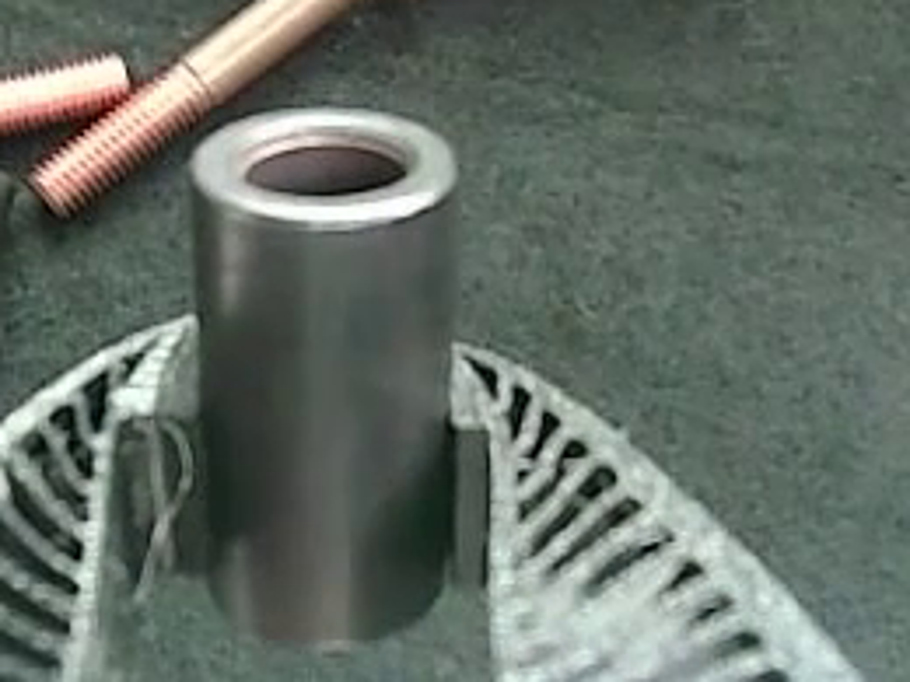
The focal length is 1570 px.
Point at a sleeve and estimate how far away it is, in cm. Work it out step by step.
Location: (320, 484)
Edge pixels: (323, 110), (323, 645)
Size in pixels = 645 - 110 = 535 px
Real size ≈ 4.1 cm
Depth = focal length · real size / size in pixels = 1570 · 4.1 / 535 = 12.0 cm
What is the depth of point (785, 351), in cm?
22.8
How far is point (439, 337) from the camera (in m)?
0.116
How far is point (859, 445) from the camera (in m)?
0.220
